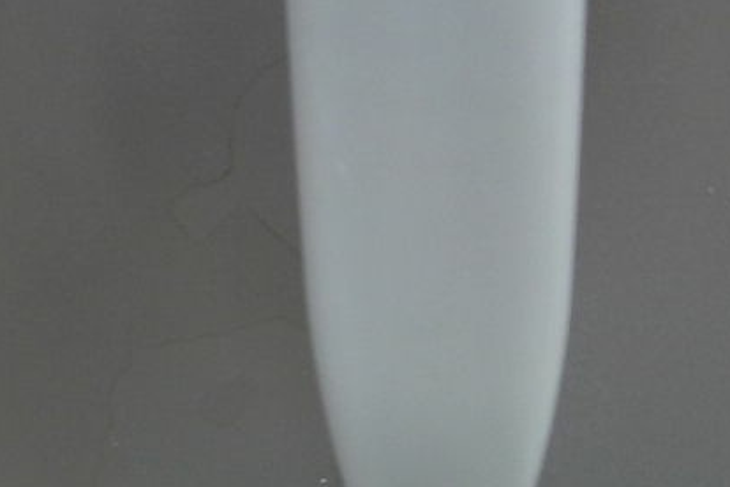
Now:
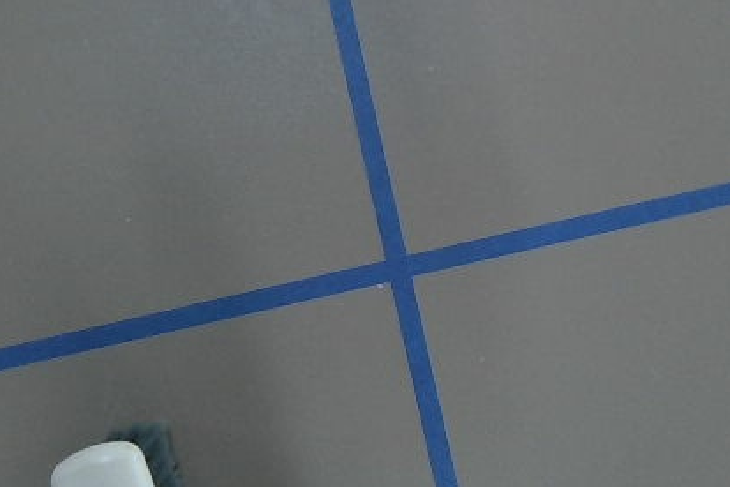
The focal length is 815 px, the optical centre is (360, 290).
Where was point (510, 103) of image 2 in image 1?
out of view
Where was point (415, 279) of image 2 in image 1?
out of view
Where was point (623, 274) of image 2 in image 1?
out of view
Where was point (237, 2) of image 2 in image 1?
out of view
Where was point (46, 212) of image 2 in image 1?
out of view
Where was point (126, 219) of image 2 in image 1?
out of view
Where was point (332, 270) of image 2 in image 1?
out of view
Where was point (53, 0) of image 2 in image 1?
out of view
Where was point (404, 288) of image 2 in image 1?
out of view
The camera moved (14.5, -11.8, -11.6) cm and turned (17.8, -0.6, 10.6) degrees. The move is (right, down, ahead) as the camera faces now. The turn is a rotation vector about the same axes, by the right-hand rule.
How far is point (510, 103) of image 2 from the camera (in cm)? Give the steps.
Match in image 1: out of view, so can't triangulate
Estimated depth ~ 36.6 cm
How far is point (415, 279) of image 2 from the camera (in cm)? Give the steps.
Match in image 1: out of view, so can't triangulate
Estimated depth ~ 36.5 cm
